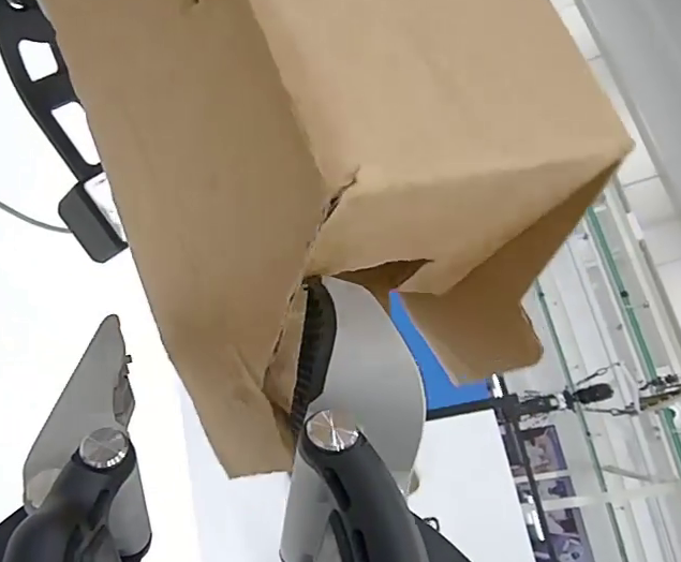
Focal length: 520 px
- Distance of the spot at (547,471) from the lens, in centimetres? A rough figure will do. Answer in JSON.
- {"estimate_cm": 422}
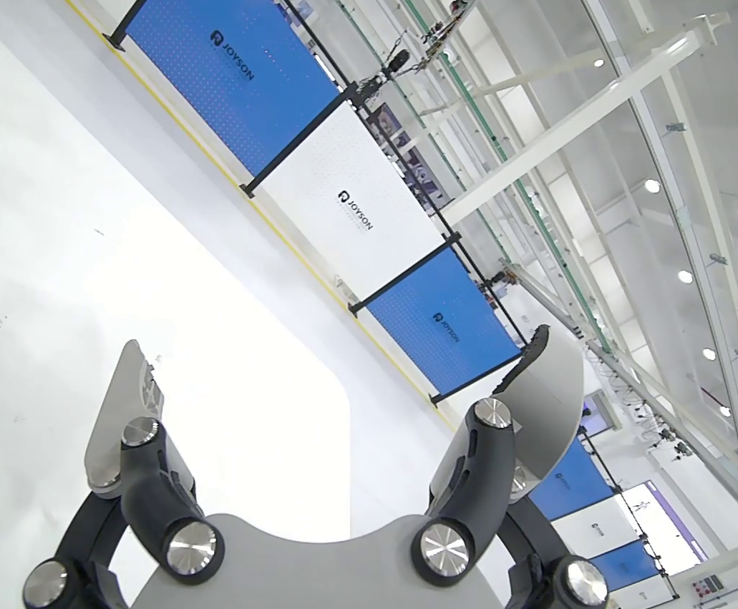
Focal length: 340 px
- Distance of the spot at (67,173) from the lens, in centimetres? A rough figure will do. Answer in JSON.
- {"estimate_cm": 36}
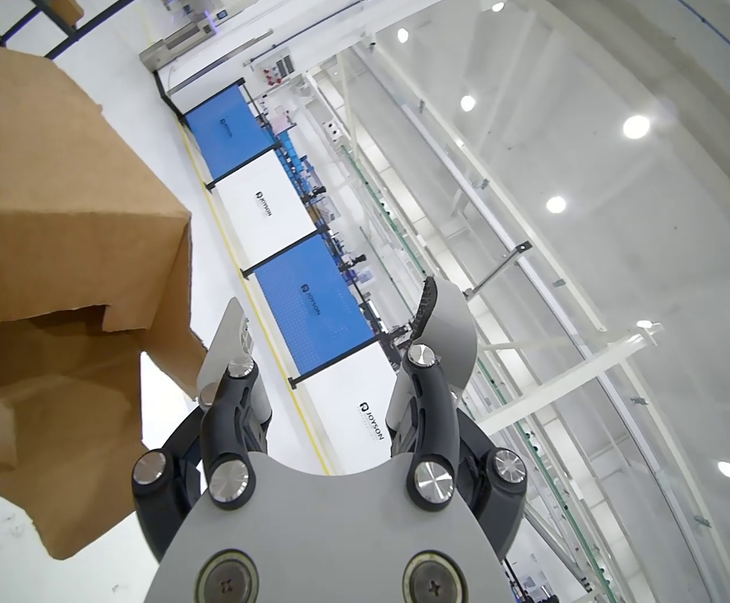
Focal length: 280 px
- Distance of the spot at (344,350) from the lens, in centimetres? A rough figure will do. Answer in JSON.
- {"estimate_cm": 278}
